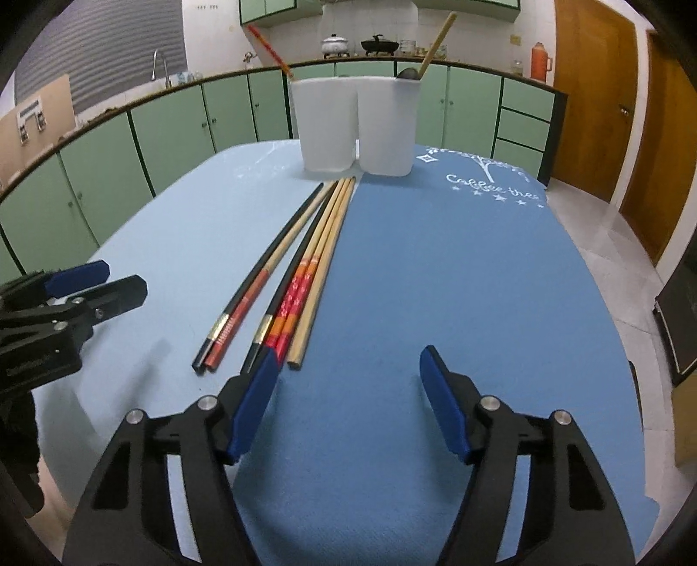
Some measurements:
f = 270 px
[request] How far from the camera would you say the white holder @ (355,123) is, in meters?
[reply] 0.276 m
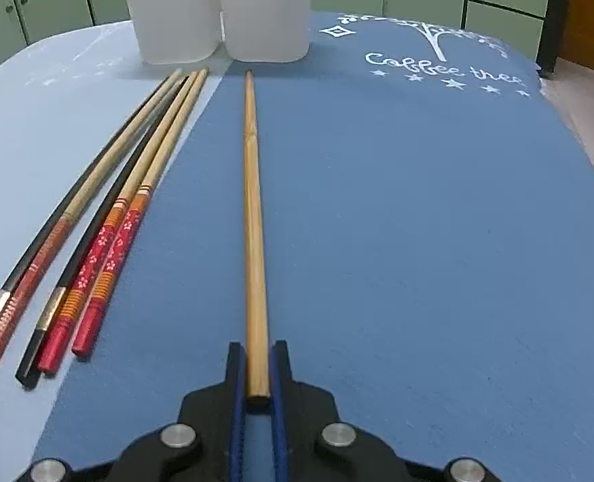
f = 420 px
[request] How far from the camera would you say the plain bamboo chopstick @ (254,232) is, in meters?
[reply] 0.164 m
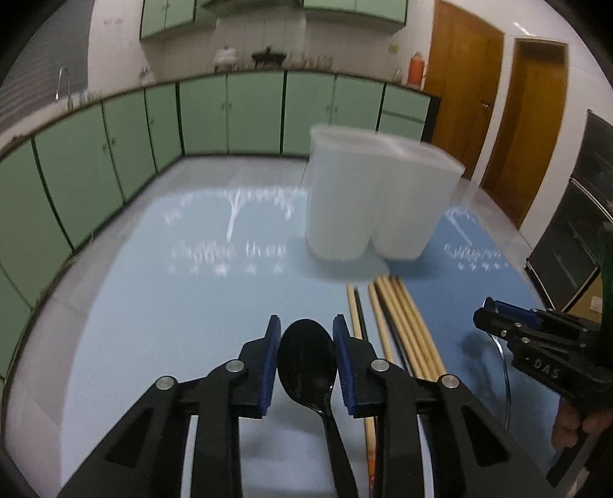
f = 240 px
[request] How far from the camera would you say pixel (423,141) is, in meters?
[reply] 1.557 m
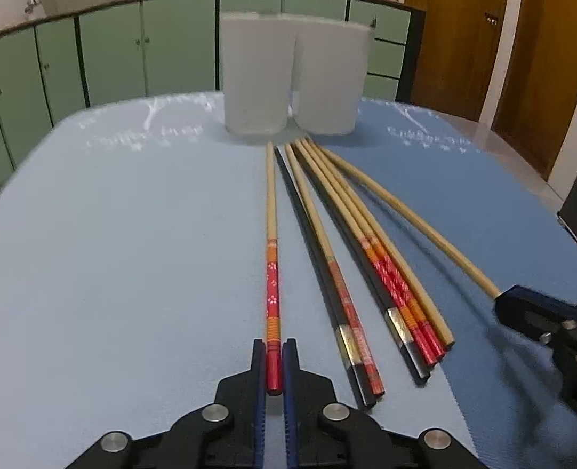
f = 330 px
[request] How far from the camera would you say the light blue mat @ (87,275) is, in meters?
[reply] 0.163 m
